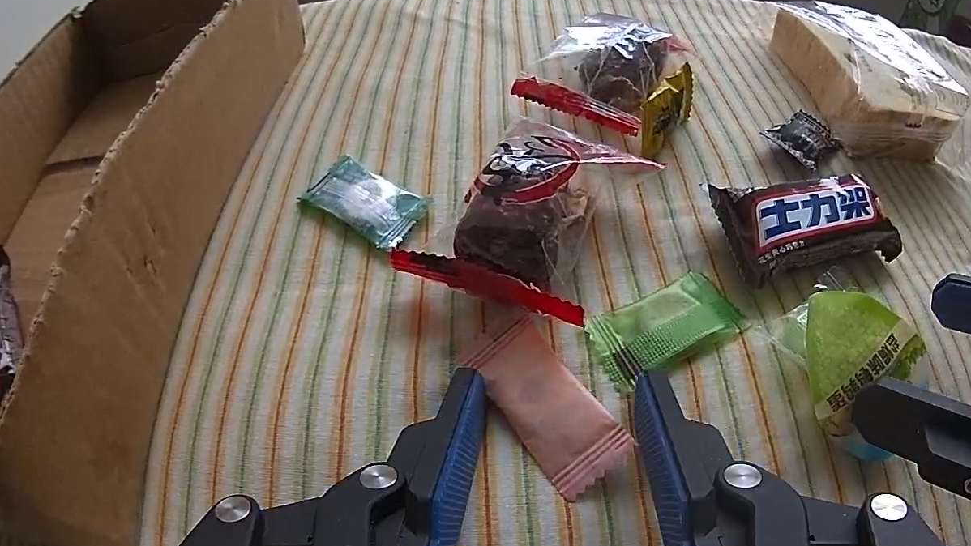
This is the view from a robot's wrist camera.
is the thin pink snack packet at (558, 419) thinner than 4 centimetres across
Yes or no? Yes.
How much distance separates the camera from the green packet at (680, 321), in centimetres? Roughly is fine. 14 centimetres.
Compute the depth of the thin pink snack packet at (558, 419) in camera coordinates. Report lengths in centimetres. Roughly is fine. 12 centimetres.
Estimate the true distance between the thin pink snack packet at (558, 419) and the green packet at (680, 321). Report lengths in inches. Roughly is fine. 2 inches.
